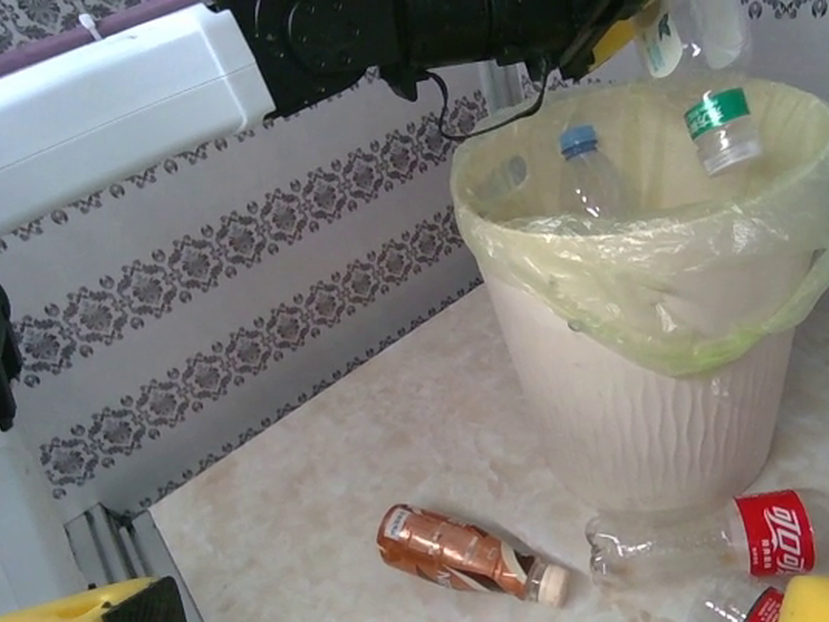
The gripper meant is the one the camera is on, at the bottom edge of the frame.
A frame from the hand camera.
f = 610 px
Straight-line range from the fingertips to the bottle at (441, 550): 42.6 cm.
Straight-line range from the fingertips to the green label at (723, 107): 40.5 cm.
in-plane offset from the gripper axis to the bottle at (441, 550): Left 3.0 cm, down 27.5 cm.
